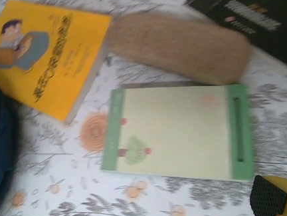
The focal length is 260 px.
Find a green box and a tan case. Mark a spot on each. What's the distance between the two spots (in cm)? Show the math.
Green box: pixel (182, 131), depth ≈ 25.5 cm
Tan case: pixel (178, 45), depth ≈ 27.2 cm
Offset across the image ≈ 8.8 cm
Depth offset = 27.2 - 25.5 = 1.7 cm
Distance = √(offset across the image² + depth offset²) = √(8.8² + 1.7²) = 9.0 cm
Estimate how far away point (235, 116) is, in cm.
24.4
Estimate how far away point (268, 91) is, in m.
0.26
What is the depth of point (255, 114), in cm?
25.7
